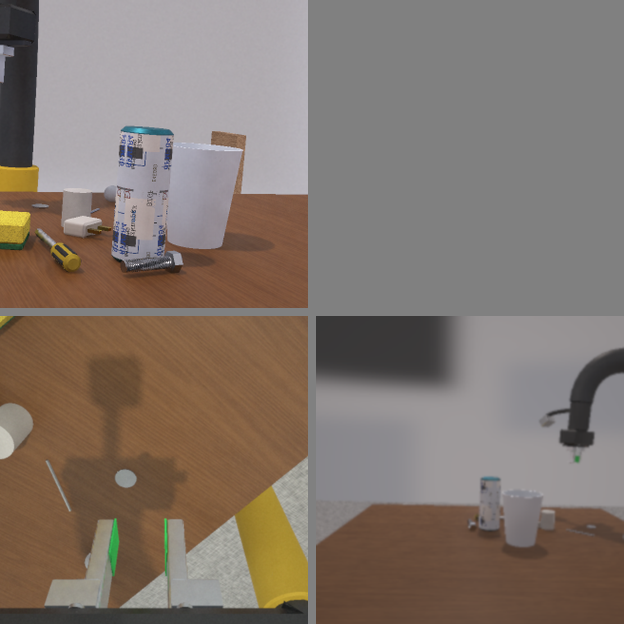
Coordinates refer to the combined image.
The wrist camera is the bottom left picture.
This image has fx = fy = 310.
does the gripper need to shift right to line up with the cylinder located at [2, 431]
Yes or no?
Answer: no
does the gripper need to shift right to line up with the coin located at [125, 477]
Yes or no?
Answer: no
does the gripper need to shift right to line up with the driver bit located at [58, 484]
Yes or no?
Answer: no
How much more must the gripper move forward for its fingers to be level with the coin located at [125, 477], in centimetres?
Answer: about 16.3 cm
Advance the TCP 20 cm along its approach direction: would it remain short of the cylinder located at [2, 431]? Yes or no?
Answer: no
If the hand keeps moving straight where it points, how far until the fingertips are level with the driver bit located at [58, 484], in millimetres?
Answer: about 164 mm
